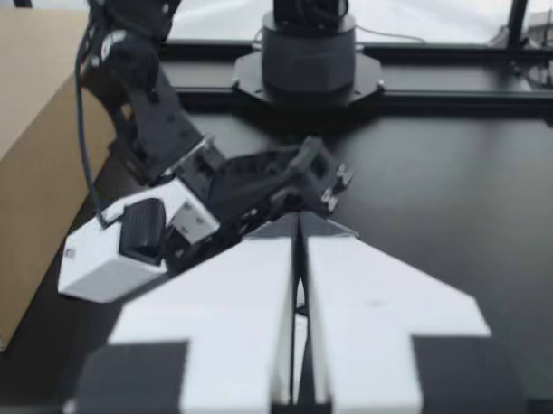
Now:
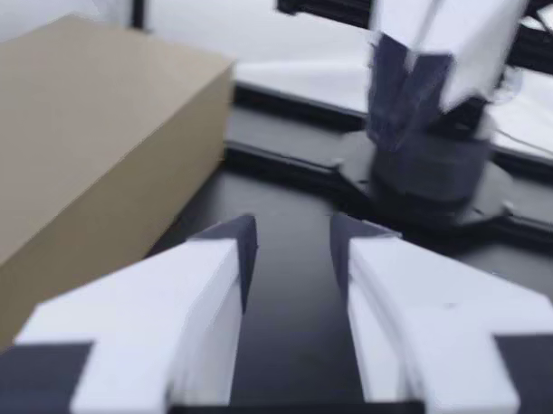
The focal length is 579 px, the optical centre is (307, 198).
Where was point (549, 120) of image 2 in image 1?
[408, 13]
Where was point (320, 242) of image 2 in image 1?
[236, 144]
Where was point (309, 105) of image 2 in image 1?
[201, 44]
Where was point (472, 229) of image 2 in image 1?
[356, 107]
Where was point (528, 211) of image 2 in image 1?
[399, 86]
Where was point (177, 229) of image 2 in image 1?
[115, 161]
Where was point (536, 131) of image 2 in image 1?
[397, 24]
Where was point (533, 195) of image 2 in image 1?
[402, 74]
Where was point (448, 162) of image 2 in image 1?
[322, 57]
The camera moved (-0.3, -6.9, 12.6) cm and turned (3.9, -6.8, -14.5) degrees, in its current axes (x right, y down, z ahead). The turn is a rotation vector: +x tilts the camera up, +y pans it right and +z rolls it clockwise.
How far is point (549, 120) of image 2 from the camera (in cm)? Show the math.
Same point in image 1: (408, 13)
Lens distortion: small
With the camera's turn undone = (408, 13) rotated by (-3.9, 6.8, 14.5) degrees = (517, 90)
Shift in x = 517 − 549 = -32 px
Pixels from centre = 517 − 307 = 210 px
Depth = (focal length × move right − pixels from centre × move ahead) / shift = (579 × (-0.3) − 210 × 12.6) / (-32) = (-173.7 − 2646) / (-32) = -2819.7 / (-32) = 88.1 cm
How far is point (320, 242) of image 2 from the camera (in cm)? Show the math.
Same point in image 1: (236, 144)
Lens distortion: small
With the camera's turn undone = (236, 144) rotated by (-3.9, 6.8, 14.5) degrees = (315, 176)
Shift in y = 176 − 242 = -66 px
Pixels from centre = 176 − 198 = -22 px
Depth = (focal length × move down − pixels from centre × move ahead) / shift = (579 × (-6.9) − (-22) × 12.6) / (-66) = (-3995.1 − (-277.2)) / (-66) = -3717.9 / (-66) = 56.3 cm
